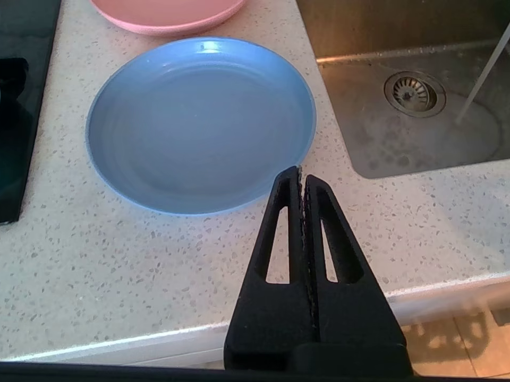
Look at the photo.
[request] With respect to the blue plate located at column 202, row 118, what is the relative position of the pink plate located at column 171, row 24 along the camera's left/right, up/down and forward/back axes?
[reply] Left 4.6 cm, up 11.8 cm, forward 6.0 cm
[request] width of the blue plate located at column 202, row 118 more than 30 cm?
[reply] No
